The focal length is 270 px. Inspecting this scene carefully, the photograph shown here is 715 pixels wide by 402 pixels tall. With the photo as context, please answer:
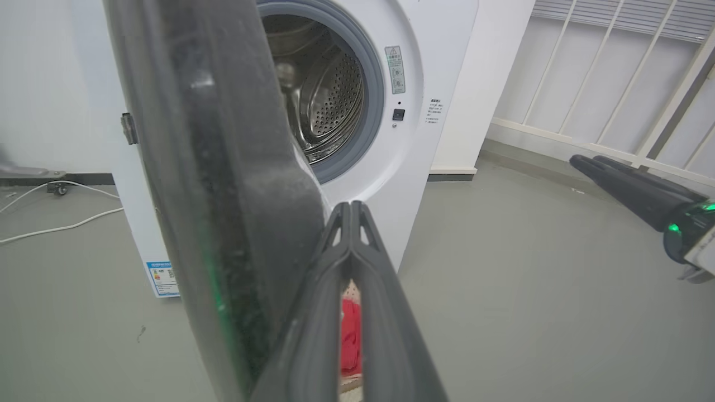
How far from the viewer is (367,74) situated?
1.601 ft

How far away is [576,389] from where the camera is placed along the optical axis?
0.603 metres

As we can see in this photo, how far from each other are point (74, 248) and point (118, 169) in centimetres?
55.0

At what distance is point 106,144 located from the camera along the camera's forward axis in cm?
43.1

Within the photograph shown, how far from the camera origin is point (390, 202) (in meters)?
0.636

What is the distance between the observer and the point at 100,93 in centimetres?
39.1

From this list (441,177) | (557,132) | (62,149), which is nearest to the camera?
(62,149)

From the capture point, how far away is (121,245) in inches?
31.35

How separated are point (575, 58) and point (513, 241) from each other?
50.45 inches

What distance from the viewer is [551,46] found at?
1.578 m

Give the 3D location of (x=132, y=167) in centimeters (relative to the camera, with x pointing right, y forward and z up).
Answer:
(-38.2, 46.1, 4.6)

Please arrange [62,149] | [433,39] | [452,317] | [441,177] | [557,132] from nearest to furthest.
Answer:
[433,39] < [452,317] < [62,149] < [441,177] < [557,132]

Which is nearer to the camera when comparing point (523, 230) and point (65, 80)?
point (65, 80)

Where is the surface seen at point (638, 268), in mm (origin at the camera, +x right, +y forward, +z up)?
(1093, 999, -284)

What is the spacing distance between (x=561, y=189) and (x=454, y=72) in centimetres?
141.5

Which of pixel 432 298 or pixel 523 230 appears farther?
pixel 523 230

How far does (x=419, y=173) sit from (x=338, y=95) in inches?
16.92

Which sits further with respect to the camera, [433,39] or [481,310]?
[481,310]

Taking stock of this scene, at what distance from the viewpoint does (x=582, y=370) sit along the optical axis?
0.644 meters

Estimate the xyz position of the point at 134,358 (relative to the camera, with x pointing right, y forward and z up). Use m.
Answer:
(-0.455, 0.545, -0.340)

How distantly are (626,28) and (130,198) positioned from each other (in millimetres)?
2209

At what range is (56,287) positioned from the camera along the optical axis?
0.653 m

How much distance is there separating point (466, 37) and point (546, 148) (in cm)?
175.0
